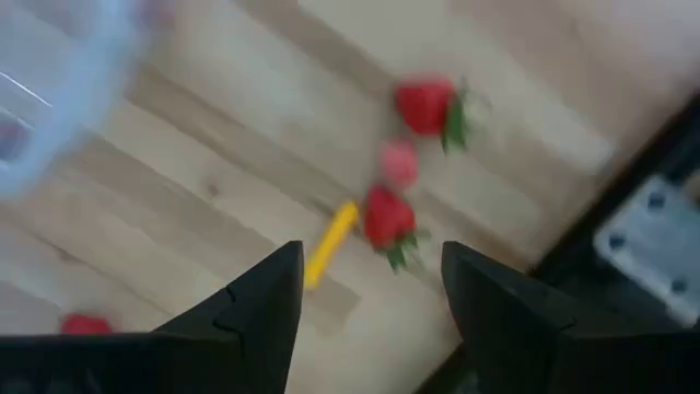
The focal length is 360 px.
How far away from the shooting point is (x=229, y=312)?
2.48 inches

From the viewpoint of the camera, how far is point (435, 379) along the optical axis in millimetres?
267

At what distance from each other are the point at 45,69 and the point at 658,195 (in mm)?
361

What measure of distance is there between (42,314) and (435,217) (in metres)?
0.29

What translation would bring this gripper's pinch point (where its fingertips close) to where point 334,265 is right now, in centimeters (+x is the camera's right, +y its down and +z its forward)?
(-2.1, 2.9, 13.5)

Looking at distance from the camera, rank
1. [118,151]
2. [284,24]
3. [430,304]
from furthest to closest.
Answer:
[430,304]
[118,151]
[284,24]

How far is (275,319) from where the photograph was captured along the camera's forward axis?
73 mm

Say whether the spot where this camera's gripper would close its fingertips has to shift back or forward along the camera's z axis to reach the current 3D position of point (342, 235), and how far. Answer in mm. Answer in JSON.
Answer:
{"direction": "forward", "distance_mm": 121}

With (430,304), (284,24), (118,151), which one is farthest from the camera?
(430,304)

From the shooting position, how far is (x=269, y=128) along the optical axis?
0.709 ft

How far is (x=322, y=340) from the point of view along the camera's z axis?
26.2cm

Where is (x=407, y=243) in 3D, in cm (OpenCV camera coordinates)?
(3.5, 2.8, 21.5)

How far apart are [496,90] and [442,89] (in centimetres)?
4.5

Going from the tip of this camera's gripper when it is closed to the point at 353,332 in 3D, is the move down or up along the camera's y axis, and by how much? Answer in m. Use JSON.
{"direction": "down", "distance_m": 0.080}

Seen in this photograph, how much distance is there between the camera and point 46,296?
252 mm

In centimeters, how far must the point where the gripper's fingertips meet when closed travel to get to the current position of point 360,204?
12.2

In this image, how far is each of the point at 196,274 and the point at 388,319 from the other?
13.9 centimetres

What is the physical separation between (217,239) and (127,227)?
0.197ft

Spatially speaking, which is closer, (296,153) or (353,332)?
(296,153)

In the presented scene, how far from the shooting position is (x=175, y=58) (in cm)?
20.4

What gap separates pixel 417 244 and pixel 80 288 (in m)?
0.24

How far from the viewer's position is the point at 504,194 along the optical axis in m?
0.23

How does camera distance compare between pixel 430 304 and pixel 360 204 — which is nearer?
pixel 360 204

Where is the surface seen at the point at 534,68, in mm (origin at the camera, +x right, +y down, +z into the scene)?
(107, -74, 205)

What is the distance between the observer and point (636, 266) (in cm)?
21.4

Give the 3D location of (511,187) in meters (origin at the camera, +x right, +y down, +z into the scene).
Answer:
(0.103, -0.006, 0.227)

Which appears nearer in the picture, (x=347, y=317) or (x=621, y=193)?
(x=621, y=193)
